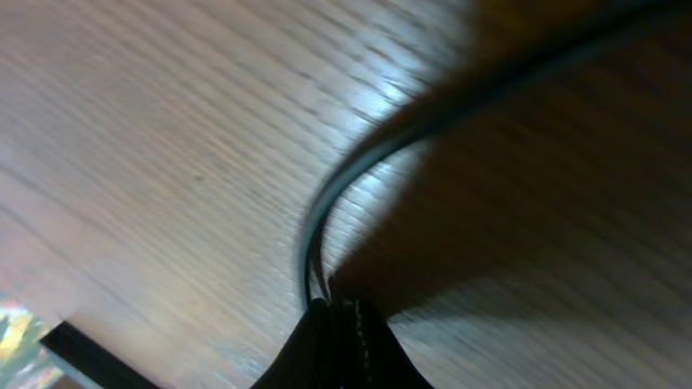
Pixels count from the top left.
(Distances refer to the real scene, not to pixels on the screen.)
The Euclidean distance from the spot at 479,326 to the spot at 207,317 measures 115 millimetres.
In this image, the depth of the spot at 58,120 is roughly 108 millimetres.
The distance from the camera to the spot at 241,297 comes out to 123 millimetres.
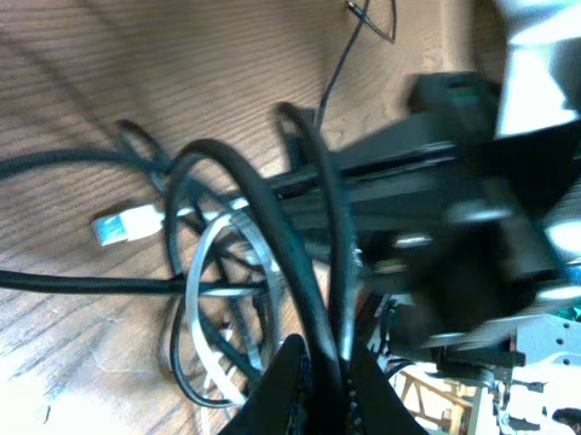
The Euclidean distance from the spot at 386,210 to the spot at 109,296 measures 144 millimetres.
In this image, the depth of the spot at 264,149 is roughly 296 millimetres.
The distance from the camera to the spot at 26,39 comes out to 162 millimetres.
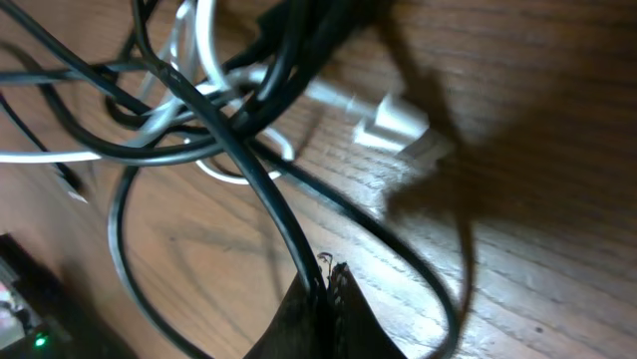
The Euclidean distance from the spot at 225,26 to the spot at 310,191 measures 74 millimetres.
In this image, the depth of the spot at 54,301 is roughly 336 millimetres.
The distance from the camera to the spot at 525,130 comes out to 85 millimetres.
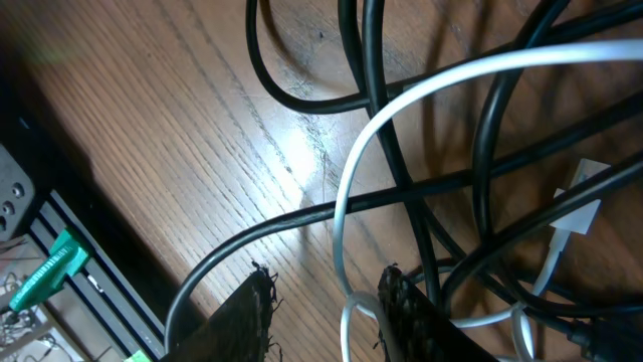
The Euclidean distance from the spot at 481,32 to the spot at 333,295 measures 134 millimetres.
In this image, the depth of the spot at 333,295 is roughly 169 millimetres.
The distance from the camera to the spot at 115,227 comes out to 210 millimetres.
